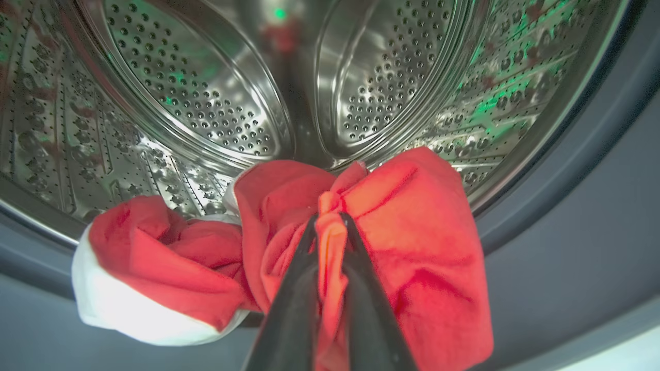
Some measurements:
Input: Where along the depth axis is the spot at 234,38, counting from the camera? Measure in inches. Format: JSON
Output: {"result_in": 12.7}
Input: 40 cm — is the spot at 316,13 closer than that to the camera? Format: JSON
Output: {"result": true}
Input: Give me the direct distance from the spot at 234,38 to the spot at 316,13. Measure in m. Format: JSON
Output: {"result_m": 0.111}
